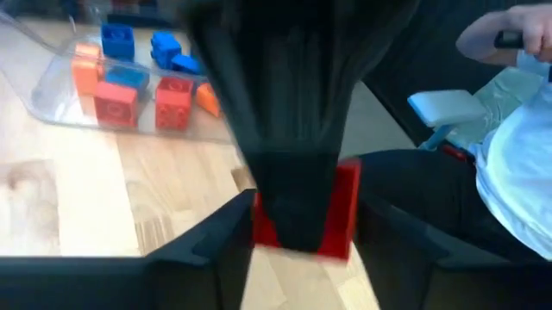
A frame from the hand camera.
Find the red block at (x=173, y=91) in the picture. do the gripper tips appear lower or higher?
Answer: lower
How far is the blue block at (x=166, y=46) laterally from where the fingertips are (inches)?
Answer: left by 5.4in
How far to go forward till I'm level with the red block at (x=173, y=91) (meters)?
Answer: about 0.193m
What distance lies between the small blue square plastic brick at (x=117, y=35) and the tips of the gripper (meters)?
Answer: about 0.305m
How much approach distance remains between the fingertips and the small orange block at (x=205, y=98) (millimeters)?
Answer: about 218mm
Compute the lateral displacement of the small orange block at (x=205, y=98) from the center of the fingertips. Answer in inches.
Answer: left by 3.6in
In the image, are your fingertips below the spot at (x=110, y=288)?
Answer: no
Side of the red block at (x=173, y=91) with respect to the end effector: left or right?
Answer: left
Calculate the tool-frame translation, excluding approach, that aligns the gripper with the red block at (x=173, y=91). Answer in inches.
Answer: left by 4.6in and up by 0.9in
